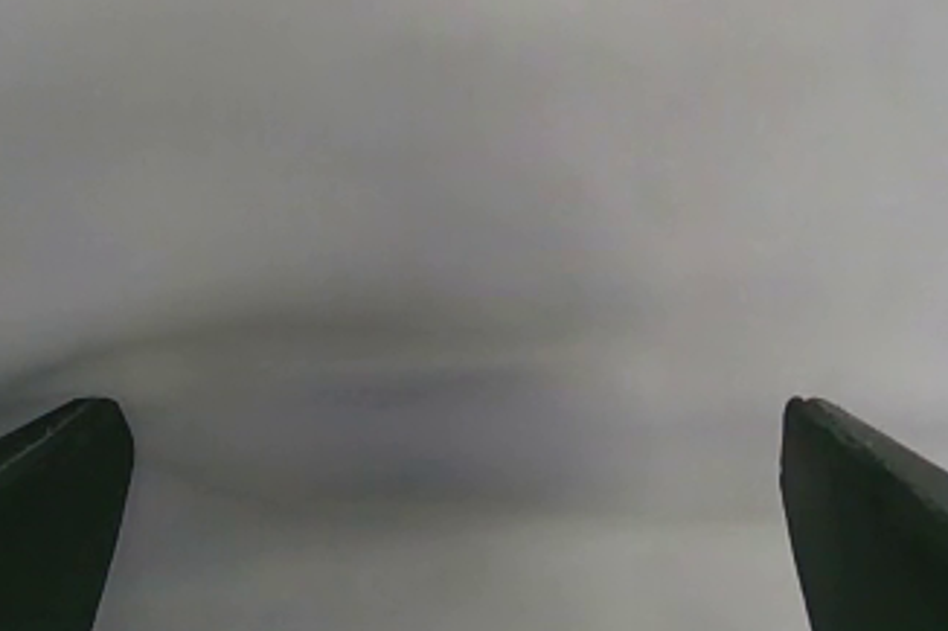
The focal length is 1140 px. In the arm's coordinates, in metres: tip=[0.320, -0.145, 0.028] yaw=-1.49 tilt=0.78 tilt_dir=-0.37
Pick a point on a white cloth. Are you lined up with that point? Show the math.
White cloth: at (396, 7)
Spot straight below the gripper: (394, 380)
Error right in the image ≈ 0.000 m
Error up in the image ≈ 0.054 m
Image right, in the arm's axes = (cos(yaw), sin(yaw)) = (cos(-1.49), sin(-1.49)) = (0.081, -0.997)
Image up, in the arm's axes = (-sin(yaw), cos(yaw)) = (0.997, 0.081)
Move = error right × image right + error up × image up = 0.000 × (0.081, -0.997) + 0.054 × (0.997, 0.081) = (0.054, 0.004) m
New position = tip + move = (0.320, -0.145) + (0.054, 0.004) = (0.374, -0.141) m
Length of the move = √(0.054² + 0.004²) = 0.054 m
Lined up (within 0.02 m)? 0.054 ≥ 0.02, so no
